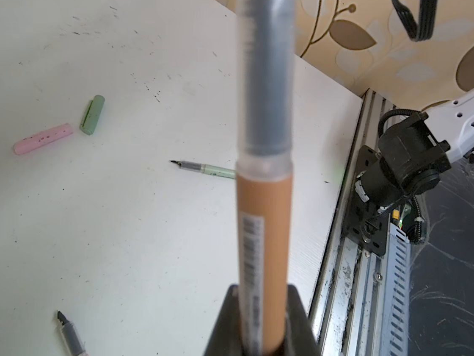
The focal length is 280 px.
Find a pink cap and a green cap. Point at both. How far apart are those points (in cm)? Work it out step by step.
Pink cap: pixel (58, 132), depth ~ 33.8 cm
Green cap: pixel (95, 105), depth ~ 37.6 cm
Offset in the image plane ~ 4.0 cm
Depth offset = 37.6 - 33.8 = 3.8 cm
Distance = sqrt(offset in the image plane**2 + depth offset**2) = sqrt(4.0**2 + 3.8**2) = 5.5 cm
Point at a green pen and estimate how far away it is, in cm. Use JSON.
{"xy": [199, 167], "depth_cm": 38.7}
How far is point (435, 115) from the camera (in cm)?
37.4
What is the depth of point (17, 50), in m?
0.393
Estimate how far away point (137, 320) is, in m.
0.270
